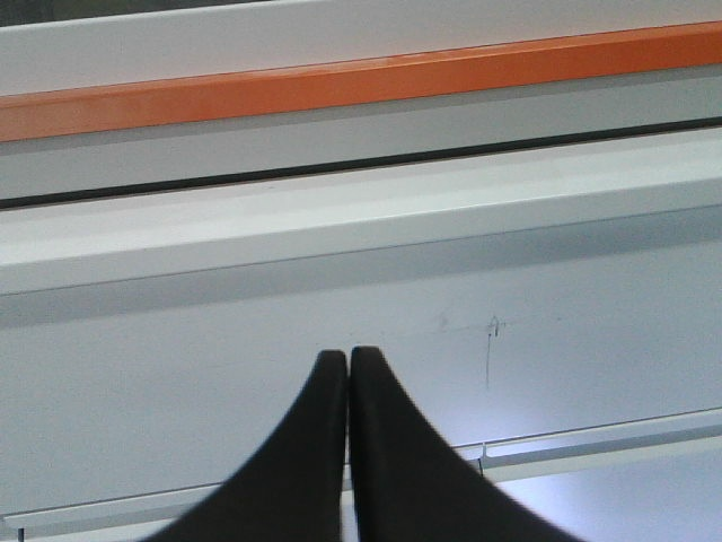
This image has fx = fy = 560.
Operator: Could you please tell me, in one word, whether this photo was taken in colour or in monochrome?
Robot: Colour
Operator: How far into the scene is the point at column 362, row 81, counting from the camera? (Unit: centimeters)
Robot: 31.7 centimetres
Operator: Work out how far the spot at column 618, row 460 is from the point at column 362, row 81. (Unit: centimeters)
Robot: 35.5 centimetres
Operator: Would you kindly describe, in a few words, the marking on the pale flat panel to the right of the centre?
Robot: A thin, dark, roughly vertical line with a small scribble at its top
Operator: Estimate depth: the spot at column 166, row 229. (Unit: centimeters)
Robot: 31.4 centimetres
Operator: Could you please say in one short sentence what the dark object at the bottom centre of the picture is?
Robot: It appears to be the camera's own gripper, with two dark, tapered jaws side by side.
